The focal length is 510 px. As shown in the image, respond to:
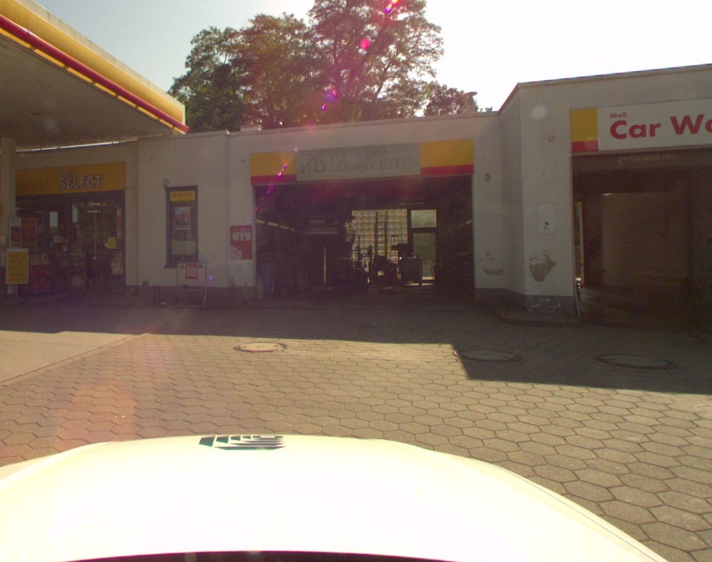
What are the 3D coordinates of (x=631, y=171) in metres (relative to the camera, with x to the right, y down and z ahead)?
(5.86, -2.47, 13.08)

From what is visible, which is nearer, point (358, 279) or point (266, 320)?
point (266, 320)

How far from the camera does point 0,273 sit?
12.3 meters

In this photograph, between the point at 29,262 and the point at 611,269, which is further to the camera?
the point at 611,269

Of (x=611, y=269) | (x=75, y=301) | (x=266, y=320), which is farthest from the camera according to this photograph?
(x=611, y=269)

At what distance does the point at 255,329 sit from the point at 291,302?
4182mm

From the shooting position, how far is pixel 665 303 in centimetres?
1361

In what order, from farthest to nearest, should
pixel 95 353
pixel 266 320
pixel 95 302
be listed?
pixel 95 302 → pixel 266 320 → pixel 95 353

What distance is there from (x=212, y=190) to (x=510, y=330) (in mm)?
7969

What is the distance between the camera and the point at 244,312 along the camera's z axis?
11215mm

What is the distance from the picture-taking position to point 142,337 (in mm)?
7955

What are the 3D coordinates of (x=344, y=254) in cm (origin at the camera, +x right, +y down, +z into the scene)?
(-65, -106, 2103)

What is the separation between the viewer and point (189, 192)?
43.5ft

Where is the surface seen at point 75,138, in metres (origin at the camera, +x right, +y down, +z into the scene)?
(-8.02, -4.00, 13.04)

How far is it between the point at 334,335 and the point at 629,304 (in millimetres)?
7949

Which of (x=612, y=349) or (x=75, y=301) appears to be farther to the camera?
(x=75, y=301)

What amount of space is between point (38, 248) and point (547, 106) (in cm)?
1395

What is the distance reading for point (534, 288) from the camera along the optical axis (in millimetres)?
11079

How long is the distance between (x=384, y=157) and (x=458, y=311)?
4.12 meters

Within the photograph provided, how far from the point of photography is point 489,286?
43.1 feet

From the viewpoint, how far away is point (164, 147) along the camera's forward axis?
13.1 metres

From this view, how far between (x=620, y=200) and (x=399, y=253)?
746 centimetres

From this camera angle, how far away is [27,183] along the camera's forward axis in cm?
1371
